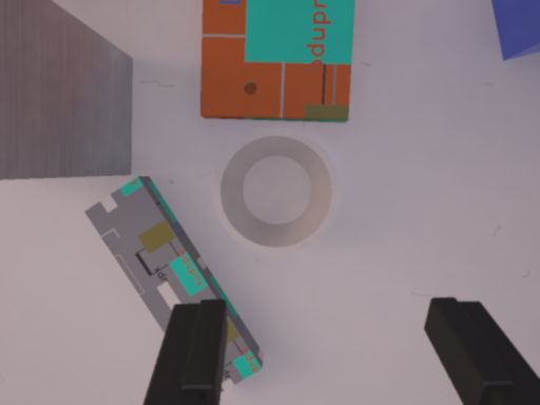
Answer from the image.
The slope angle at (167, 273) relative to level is 0 deg.
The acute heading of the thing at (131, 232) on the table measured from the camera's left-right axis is 58 deg.
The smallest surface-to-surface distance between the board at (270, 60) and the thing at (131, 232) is 3.6 centimeters.
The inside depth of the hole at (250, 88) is 0.4 centimeters.
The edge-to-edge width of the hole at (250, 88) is 0.5 centimeters.
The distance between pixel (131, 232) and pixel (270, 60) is 9.3 centimeters.
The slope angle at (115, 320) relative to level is 0 deg.
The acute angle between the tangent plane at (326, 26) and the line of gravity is 90 deg.
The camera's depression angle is 84 deg.
